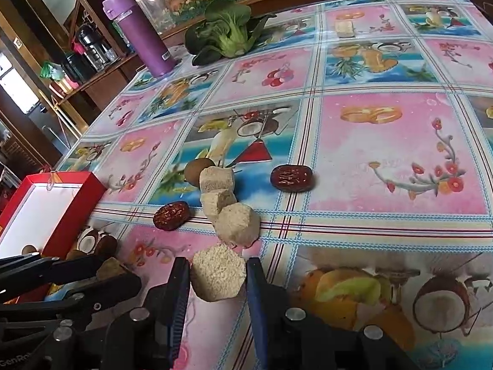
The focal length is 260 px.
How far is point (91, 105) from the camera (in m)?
1.985
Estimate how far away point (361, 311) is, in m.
0.102
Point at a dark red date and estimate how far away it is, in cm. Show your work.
Position in the image: (287, 177)
Endpoints: (291, 165), (291, 192)
Size in pixels = 192 - 165 = 27 px
True size ≈ 1.7 cm
Distance = focal length × true size / size in pixels = 260 × 1.7 / 27 = 16.4 cm
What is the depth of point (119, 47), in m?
1.366
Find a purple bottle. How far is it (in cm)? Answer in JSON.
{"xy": [122, 9], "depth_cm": 40.6}
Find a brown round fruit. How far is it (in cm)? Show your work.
Position in the image: (193, 169)
Endpoints: (187, 182), (205, 157)
Size in pixels = √((205 - 187)² + (182 - 157)²) = 31 px
True size ≈ 2.4 cm
Distance = focal length × true size / size in pixels = 260 × 2.4 / 31 = 20.1 cm
